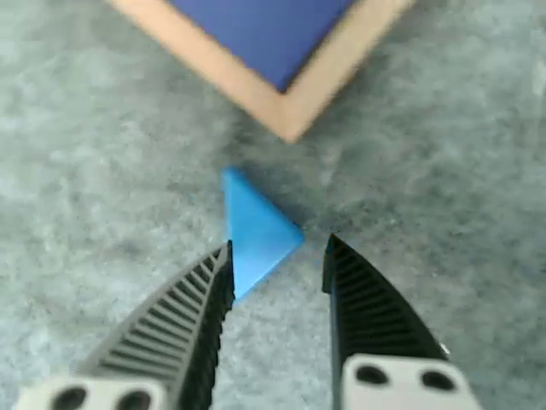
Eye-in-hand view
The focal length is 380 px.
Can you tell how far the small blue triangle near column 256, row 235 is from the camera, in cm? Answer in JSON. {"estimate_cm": 12.7}
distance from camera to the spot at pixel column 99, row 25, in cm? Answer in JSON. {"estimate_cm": 12.4}
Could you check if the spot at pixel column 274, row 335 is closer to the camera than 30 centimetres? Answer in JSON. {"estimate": true}
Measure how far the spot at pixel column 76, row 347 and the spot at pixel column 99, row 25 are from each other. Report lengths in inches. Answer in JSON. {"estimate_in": 4.9}
